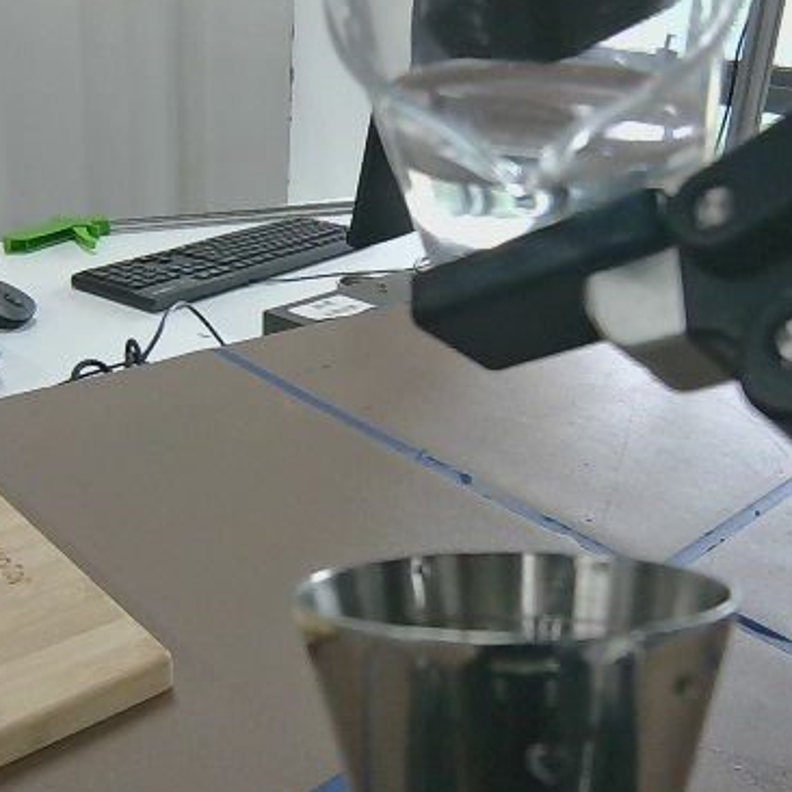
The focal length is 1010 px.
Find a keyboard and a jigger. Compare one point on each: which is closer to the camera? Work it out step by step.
Keyboard: at (202, 269), depth ≈ 123.9 cm
Jigger: at (520, 695), depth ≈ 10.6 cm
Depths: 10.6 < 123.9
Closer: jigger
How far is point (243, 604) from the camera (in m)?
0.48
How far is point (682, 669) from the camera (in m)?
0.11
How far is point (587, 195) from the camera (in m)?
0.13
